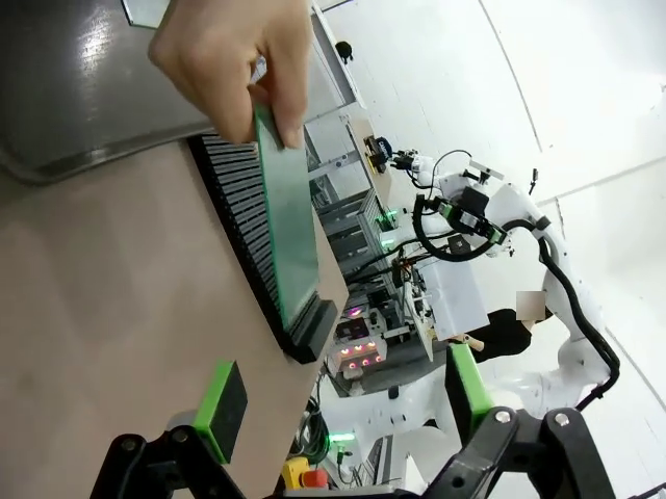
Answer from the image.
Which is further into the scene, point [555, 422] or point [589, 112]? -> point [589, 112]
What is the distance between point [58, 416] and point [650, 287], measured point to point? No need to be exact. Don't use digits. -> five hundred twenty-four centimetres
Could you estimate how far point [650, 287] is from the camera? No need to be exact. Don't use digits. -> three hundred forty-five centimetres
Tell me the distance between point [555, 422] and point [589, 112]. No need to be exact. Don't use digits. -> four hundred eighty-four centimetres
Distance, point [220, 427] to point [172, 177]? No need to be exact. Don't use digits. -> forty-one centimetres
